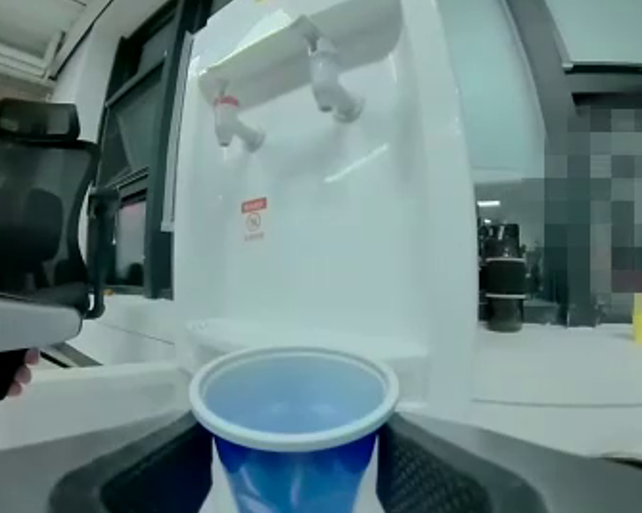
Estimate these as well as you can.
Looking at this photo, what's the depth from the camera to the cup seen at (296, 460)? 0.075 m
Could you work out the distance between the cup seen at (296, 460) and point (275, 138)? 0.271 m
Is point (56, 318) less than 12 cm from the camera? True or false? false
